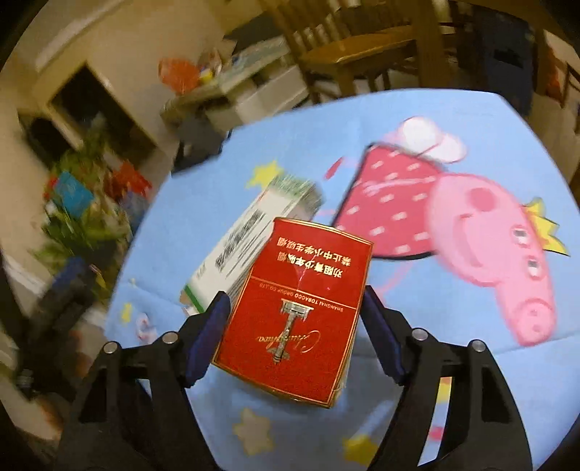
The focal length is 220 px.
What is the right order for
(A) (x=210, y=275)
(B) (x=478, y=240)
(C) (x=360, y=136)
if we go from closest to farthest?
(B) (x=478, y=240) < (A) (x=210, y=275) < (C) (x=360, y=136)

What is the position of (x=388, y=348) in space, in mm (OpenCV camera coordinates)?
(36, 44, 71)

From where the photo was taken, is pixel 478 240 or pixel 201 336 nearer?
pixel 201 336

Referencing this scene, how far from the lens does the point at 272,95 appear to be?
4.030 feet

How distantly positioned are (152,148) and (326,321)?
12.438 feet

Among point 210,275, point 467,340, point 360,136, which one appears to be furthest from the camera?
point 360,136

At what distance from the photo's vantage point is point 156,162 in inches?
89.91

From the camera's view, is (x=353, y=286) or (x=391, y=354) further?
(x=353, y=286)

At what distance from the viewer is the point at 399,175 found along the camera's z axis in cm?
19.3

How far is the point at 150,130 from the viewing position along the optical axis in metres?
2.540

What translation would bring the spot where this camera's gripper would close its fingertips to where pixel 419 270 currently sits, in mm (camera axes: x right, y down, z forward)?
(92, -9, 15)

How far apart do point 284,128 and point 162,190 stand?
0.977ft

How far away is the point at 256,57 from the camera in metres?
1.139

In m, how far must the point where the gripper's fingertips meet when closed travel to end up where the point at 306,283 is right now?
0.025

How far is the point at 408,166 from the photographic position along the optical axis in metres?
0.193

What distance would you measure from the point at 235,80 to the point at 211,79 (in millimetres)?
447

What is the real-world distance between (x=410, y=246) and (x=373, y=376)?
9.9 centimetres

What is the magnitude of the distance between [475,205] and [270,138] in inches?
11.75

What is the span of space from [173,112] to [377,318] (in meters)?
3.017

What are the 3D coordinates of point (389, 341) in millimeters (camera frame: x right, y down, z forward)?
(37, 41, 72)

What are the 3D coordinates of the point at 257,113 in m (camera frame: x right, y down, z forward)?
(-0.220, -0.744, 1.233)

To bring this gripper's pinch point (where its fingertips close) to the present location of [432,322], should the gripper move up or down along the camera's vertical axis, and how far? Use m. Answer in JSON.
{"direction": "down", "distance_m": 0.024}

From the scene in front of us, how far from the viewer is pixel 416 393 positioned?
1.72 inches

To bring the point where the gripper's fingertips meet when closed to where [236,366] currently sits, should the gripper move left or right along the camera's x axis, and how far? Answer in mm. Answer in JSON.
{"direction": "left", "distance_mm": 28}

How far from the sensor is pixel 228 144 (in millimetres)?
391

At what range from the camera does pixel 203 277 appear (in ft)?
0.644

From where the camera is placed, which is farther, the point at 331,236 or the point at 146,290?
the point at 146,290
